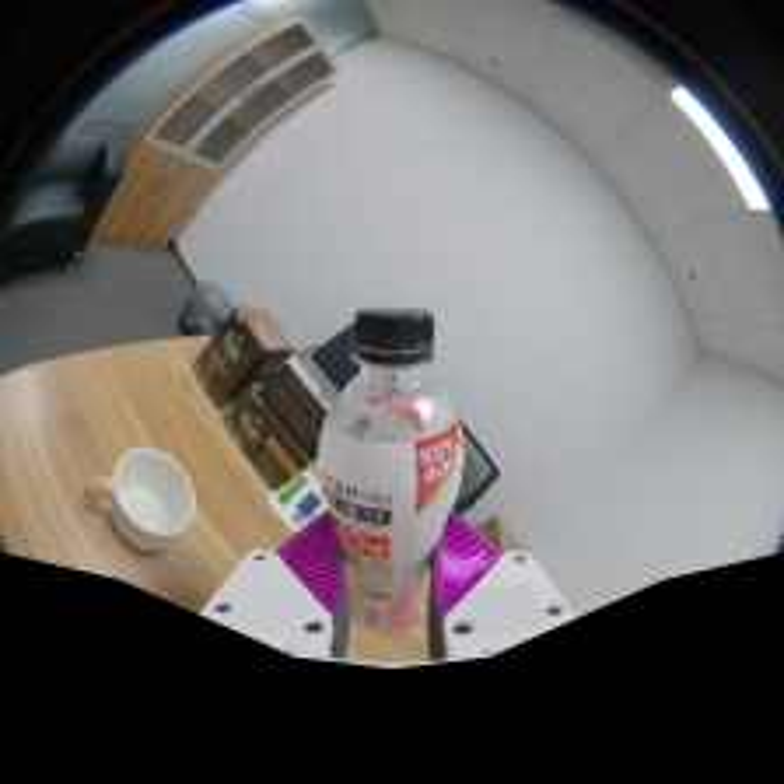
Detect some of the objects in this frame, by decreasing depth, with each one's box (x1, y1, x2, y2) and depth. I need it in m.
gray trash bin: [178, 280, 231, 336]; 1.422 m
brown cardboard box: [476, 514, 528, 553]; 1.258 m
brown cardboard box: [224, 385, 312, 490]; 0.427 m
brown cardboard box: [192, 304, 294, 410]; 0.412 m

